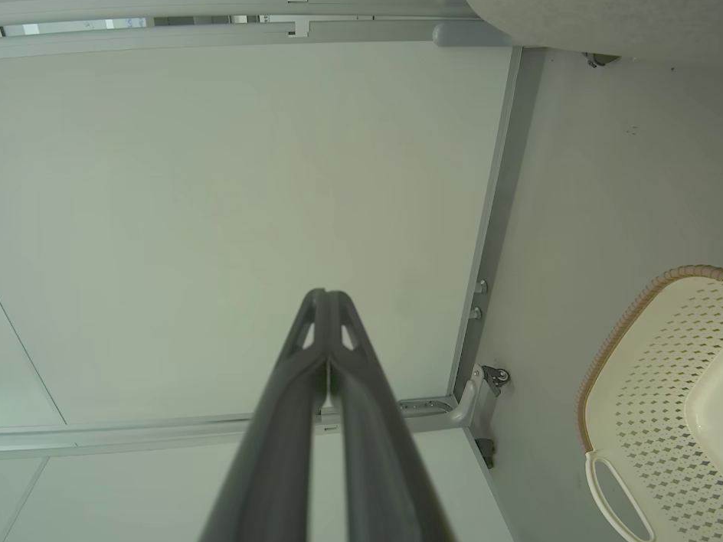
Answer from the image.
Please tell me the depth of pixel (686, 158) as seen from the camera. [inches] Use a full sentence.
Looking through the camera, pixel (686, 158) is about 20.3in away.
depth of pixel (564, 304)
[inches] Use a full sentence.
The distance between the camera and pixel (564, 304) comes out to 30.1in.
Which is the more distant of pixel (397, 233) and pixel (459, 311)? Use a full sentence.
Seen from the camera, of pixel (397, 233) and pixel (459, 311) the further one is pixel (459, 311).
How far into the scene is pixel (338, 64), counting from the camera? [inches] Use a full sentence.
The range from the camera to pixel (338, 64) is 27.5in.
